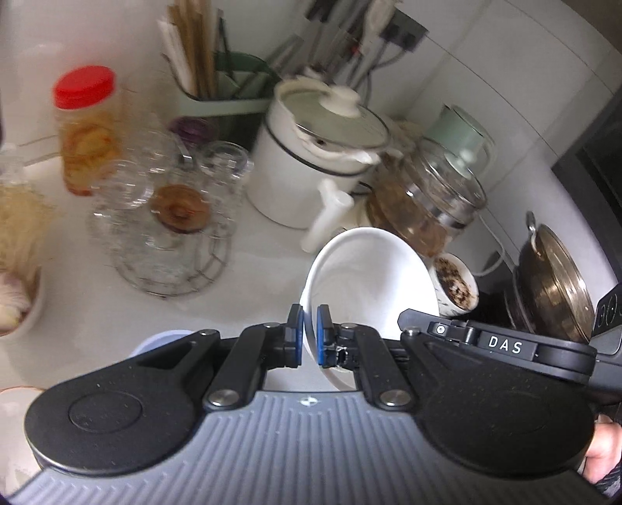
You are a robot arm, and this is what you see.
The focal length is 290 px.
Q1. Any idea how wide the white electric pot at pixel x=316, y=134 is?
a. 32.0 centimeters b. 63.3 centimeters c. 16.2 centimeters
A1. c. 16.2 centimeters

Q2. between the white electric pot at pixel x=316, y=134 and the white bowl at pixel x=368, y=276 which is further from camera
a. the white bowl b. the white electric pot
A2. b. the white electric pot

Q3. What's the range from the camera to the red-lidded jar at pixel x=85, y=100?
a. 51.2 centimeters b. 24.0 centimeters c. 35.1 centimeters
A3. b. 24.0 centimeters

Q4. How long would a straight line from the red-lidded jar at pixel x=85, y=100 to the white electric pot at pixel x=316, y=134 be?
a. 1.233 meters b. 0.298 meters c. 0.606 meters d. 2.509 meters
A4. b. 0.298 meters

